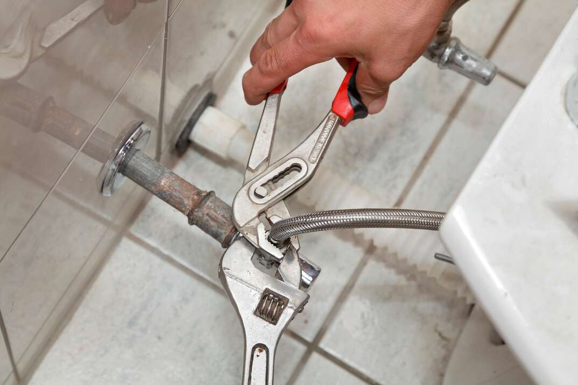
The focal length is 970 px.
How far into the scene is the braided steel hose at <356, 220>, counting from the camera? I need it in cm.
Around 81.5cm
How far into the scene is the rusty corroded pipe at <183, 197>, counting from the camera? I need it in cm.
Around 91.1cm
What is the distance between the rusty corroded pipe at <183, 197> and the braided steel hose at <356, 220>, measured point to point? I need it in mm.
Around 183mm
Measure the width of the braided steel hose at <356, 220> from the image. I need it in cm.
Around 1.6cm
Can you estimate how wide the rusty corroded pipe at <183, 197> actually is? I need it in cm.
Around 2.7cm
